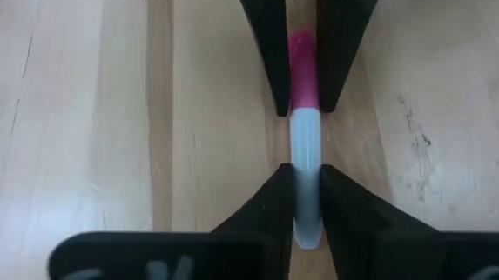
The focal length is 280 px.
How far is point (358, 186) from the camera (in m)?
0.083
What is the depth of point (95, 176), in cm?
12.9
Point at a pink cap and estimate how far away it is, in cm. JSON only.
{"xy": [300, 40], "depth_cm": 12.4}
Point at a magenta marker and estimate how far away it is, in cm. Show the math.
Location: (305, 116)
Edges: (302, 31), (309, 249)
Size in the image = sqrt((309 - 302)^2 + (249 - 31)^2) = 218 px
True size: about 9.0 cm
Distance from the camera = focal length * true size / size in the image = 280 * 9.0 / 218 = 11.6 cm
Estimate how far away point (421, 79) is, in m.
0.114
